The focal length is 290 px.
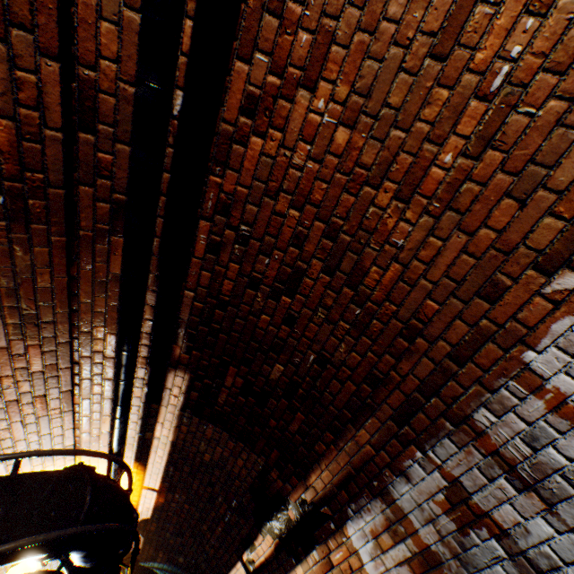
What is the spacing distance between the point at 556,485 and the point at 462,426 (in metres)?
0.41

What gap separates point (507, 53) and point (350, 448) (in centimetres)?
254

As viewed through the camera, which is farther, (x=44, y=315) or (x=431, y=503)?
(x=44, y=315)

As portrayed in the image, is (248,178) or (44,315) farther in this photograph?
(44,315)

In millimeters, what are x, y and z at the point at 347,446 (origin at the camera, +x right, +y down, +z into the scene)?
(478, 1257, 2266)

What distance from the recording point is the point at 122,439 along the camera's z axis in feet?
8.77

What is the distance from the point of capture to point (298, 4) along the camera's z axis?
1.41m

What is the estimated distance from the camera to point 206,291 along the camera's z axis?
232cm

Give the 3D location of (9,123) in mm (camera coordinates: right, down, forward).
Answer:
(-1361, -803, 1407)

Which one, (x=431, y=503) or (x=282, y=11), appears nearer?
(x=282, y=11)

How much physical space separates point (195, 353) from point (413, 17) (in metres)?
2.72

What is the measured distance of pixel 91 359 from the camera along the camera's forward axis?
261 centimetres

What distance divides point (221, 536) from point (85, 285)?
3959mm

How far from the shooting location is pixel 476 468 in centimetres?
159

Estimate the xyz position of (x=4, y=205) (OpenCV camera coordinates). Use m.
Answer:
(-1.57, -0.45, 1.59)

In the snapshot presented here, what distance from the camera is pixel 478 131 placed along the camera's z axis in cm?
137

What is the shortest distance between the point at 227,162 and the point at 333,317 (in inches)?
49.4

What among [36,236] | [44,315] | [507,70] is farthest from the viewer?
[44,315]

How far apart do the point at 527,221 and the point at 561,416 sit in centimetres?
90

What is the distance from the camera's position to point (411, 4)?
4.35ft

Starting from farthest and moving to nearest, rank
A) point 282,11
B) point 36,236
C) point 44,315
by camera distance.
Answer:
point 44,315 > point 36,236 > point 282,11

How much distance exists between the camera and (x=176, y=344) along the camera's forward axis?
8.64ft

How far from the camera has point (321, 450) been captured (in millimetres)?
2471
